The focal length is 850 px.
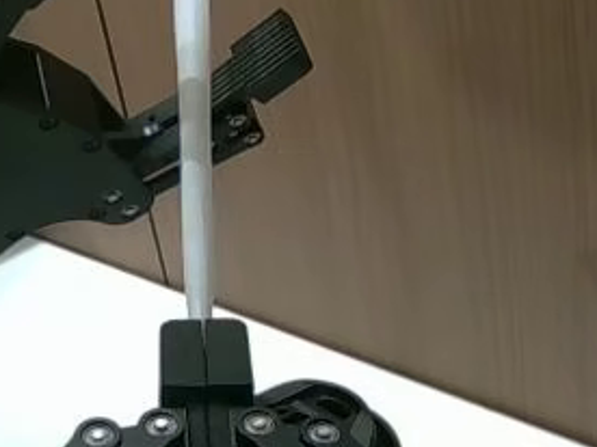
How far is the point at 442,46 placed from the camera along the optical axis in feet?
1.49

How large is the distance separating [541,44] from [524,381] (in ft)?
0.63

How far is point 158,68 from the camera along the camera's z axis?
0.63 metres

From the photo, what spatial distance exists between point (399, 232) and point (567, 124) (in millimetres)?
132

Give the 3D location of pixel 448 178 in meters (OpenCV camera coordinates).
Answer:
(0.079, -0.025, 0.482)

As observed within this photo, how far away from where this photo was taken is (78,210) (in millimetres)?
252

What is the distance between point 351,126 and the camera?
518mm

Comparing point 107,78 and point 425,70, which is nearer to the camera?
point 425,70

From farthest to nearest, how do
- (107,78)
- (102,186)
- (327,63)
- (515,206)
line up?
(107,78), (327,63), (515,206), (102,186)

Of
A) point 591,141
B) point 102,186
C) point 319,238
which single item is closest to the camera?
point 102,186

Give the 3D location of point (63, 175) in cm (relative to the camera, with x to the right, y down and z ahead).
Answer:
(-6.7, -1.4, 23.7)

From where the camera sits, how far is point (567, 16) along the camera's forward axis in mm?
401

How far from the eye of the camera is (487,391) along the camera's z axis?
20.61 inches

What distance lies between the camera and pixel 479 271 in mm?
492

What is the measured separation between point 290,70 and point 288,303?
0.41 m

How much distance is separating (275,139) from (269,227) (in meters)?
0.07

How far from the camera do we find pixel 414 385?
1.847 ft

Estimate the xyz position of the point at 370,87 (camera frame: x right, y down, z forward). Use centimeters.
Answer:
(3.9, -7.7, 49.7)

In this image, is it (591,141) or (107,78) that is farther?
(107,78)

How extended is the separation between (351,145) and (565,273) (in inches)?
5.60

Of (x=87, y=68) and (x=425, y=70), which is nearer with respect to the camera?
(x=425, y=70)

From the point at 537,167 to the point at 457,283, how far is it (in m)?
0.09

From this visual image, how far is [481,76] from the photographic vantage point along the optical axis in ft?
1.46
